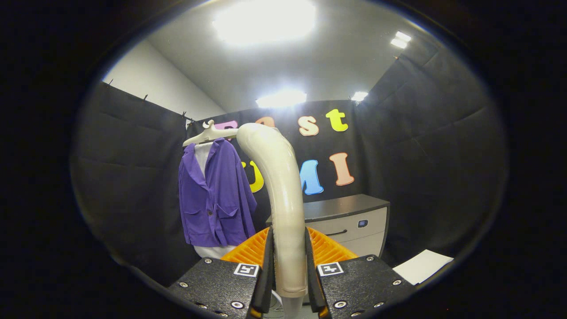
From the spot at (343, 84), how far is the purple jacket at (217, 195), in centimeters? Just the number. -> 348.0
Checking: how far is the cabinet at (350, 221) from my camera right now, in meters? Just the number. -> 0.509
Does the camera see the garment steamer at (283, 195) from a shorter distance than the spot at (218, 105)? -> yes
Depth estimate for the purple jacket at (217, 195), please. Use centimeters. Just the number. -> 55.3
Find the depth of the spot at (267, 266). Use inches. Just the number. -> 2.7
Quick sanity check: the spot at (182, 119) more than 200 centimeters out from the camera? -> no
